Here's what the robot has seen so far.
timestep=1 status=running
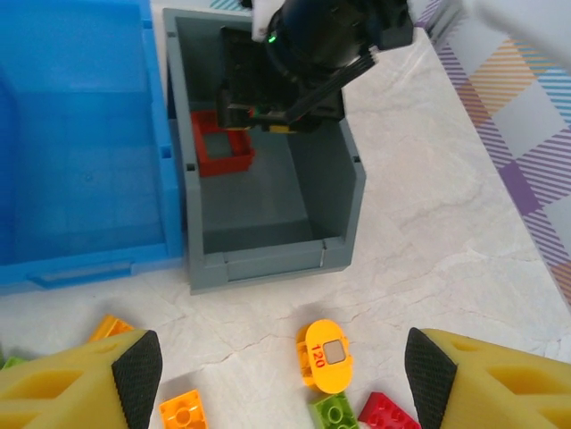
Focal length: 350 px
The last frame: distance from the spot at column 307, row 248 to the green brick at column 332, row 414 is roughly 14.9 centimetres
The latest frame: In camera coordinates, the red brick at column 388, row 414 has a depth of 32.0 centimetres.
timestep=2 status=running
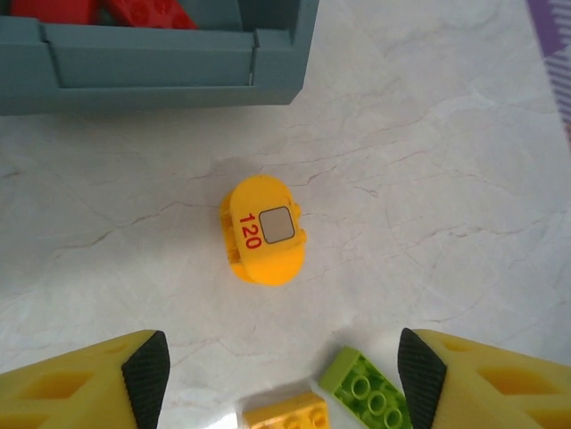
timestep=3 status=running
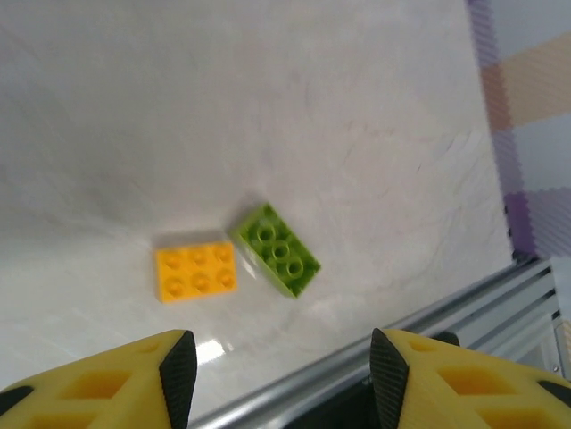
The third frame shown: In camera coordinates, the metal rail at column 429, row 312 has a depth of 34.1 centimetres.
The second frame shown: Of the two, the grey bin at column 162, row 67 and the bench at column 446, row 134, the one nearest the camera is the grey bin.
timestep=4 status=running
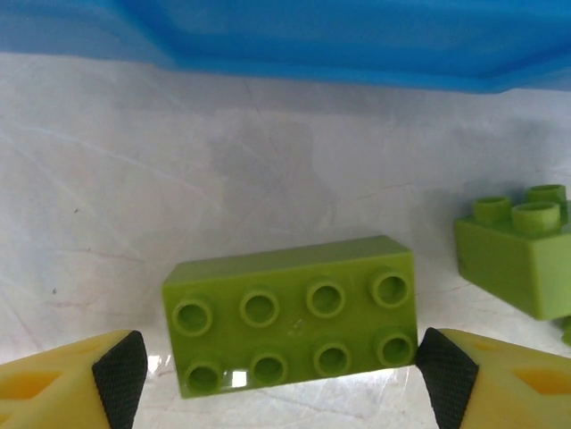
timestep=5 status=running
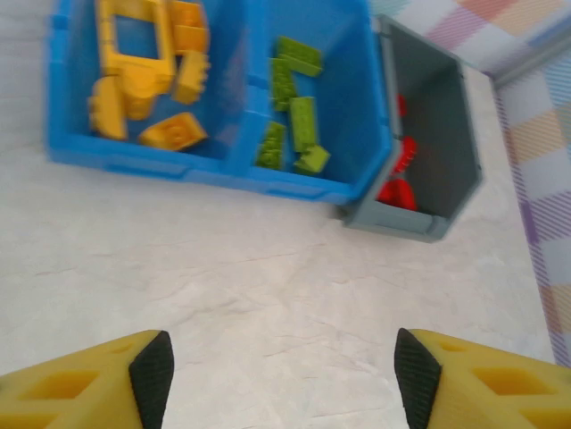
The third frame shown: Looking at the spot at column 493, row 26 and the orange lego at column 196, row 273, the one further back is the spot at column 493, row 26.
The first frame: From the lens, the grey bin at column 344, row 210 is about 32.4 centimetres away.
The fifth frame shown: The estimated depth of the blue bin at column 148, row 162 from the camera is 29.7 centimetres.
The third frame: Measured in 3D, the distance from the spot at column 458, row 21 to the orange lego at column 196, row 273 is 40.0 centimetres.
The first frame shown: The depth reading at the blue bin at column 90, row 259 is 26.9 centimetres.
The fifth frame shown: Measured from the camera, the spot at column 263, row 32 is 31.9 centimetres away.
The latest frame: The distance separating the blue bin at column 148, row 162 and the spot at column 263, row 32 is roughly 15.7 centimetres.
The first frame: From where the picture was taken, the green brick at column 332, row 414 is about 31.1 centimetres away.
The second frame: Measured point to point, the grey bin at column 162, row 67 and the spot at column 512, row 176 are 31.8 centimetres apart.
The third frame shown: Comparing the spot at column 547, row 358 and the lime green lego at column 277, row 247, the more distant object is the spot at column 547, row 358.
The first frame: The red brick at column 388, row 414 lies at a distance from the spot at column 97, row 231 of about 32.1 centimetres.
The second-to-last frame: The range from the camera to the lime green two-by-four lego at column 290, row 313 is 8.8 centimetres.
